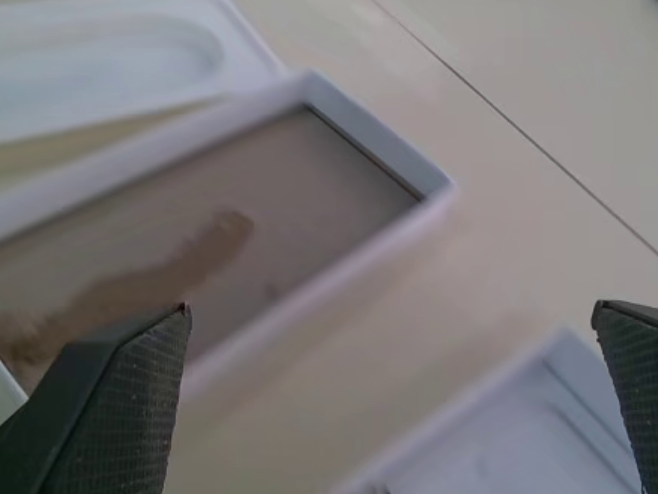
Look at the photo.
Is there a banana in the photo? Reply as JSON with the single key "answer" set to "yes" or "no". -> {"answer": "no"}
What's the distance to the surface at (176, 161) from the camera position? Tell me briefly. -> Roughly 25.5 cm from the viewpoint.
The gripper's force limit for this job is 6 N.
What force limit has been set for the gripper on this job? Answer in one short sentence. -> The gripper's force limit is 6 N.
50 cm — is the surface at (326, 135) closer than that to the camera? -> yes
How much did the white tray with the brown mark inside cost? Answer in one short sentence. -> The photo can't tell us what the tray cost.
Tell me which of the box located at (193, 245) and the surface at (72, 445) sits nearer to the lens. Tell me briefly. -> Going with the surface at (72, 445).
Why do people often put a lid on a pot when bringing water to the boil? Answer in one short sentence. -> A lid traps heat, so the water boils sooner.
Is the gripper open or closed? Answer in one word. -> Open
